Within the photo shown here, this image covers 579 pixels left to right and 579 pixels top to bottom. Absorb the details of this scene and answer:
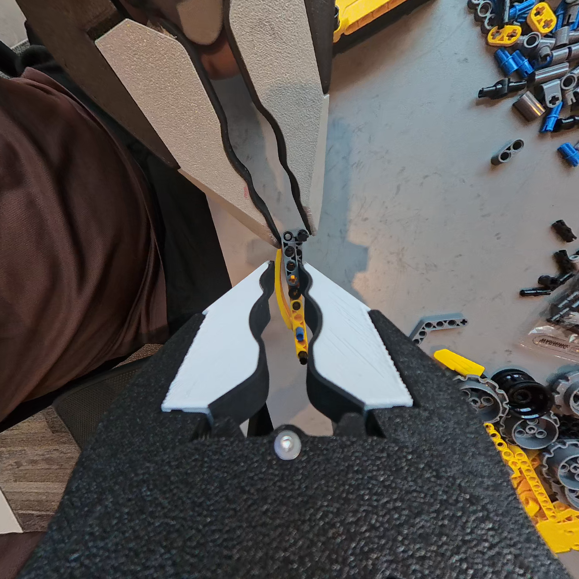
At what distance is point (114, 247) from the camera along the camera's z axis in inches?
10.26

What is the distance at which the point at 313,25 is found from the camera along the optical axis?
0.081 metres

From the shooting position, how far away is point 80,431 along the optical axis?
292mm

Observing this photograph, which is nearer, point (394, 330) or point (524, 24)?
point (394, 330)

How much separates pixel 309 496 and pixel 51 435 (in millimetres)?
2076

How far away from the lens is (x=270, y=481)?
1.82 inches

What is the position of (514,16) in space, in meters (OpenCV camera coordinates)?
(0.128, -0.155, 0.138)

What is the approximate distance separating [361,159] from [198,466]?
0.193m

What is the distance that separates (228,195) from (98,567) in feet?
0.370

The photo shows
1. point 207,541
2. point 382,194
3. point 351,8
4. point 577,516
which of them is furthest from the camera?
point 577,516

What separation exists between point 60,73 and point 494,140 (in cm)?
44.4

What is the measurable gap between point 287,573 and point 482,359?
22.1 cm

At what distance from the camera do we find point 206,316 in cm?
9.3

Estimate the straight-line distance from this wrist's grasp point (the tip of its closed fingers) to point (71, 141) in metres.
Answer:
0.268

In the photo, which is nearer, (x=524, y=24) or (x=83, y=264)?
(x=524, y=24)

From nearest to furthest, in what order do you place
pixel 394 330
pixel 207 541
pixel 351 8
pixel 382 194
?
pixel 207 541, pixel 394 330, pixel 351 8, pixel 382 194

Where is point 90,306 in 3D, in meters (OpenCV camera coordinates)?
(-0.213, 0.018, 0.260)

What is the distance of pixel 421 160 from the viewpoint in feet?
0.553

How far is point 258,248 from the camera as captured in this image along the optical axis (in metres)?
0.204

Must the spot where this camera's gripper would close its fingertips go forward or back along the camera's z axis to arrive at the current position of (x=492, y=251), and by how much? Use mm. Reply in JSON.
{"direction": "forward", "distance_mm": 22}

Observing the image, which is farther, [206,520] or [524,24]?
[524,24]

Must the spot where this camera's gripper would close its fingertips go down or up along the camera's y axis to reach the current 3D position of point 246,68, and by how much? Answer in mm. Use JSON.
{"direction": "up", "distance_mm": 64}

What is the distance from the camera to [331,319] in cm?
9.2

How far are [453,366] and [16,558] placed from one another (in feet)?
1.328

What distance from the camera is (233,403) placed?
0.066m

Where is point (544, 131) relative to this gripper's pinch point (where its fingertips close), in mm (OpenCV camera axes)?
(160, -84, -1)

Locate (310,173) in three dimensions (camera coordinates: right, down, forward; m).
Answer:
(0.009, -0.053, 0.111)
